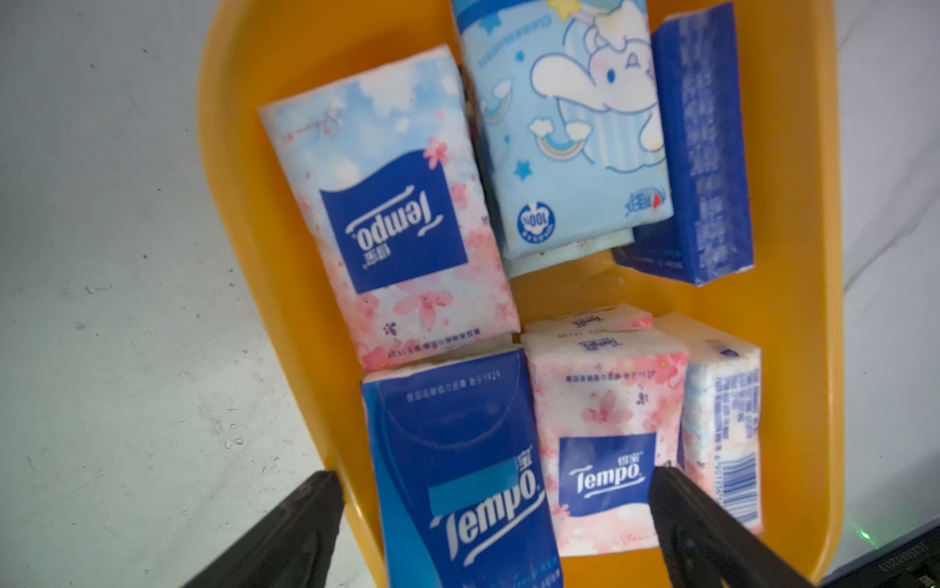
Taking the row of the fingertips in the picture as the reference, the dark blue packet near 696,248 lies above it.
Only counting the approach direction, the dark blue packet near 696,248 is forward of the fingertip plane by 0.031 meters.
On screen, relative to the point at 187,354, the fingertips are lower.
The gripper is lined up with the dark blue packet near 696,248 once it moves 0.064 meters to the right and 0.055 meters up.
